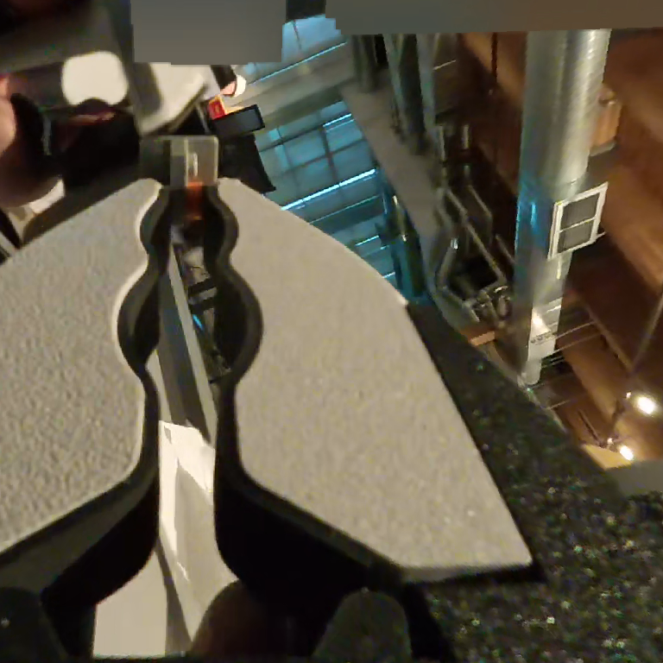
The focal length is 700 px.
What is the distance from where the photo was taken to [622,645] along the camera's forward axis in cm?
6.9

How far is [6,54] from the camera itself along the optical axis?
0.141 m

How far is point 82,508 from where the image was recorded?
6.7 cm

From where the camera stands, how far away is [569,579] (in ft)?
0.238

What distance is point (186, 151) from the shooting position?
128 mm

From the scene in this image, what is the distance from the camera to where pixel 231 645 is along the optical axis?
0.105 metres

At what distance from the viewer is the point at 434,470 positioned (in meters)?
0.079
